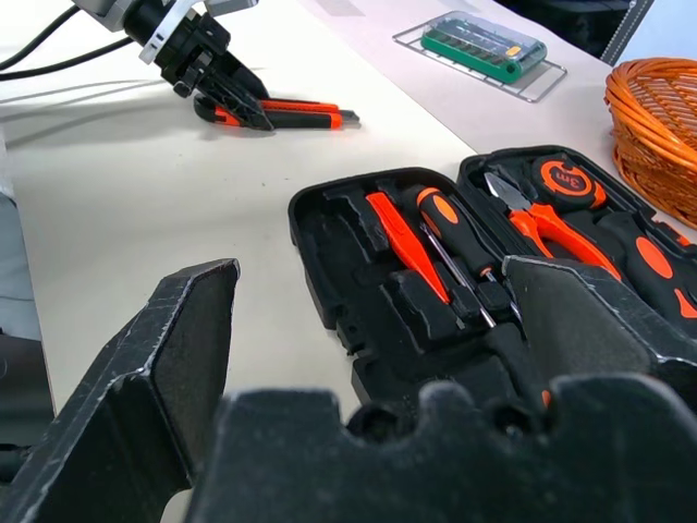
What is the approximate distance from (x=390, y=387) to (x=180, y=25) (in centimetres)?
29.7

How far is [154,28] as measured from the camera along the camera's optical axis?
319 millimetres

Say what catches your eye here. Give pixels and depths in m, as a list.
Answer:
- knife (300,112): 0.393 m

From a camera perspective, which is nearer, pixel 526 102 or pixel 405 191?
pixel 405 191

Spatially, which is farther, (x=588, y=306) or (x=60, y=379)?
(x=60, y=379)

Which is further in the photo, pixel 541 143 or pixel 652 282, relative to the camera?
pixel 541 143

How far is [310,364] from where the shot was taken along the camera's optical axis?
247 mm

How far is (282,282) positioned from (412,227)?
0.100 metres

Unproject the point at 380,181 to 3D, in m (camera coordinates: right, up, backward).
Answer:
(0.028, 0.060, -0.330)

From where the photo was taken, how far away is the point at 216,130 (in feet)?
1.262

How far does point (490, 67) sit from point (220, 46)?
34.8 cm

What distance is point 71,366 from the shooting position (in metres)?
0.226

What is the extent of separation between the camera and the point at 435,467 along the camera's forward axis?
43 millimetres

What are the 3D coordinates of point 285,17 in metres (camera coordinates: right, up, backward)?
(-0.079, 0.332, -0.589)

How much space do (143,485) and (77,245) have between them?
265mm

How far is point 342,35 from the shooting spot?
0.578 metres

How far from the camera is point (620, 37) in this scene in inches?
29.59

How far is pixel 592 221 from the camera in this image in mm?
332
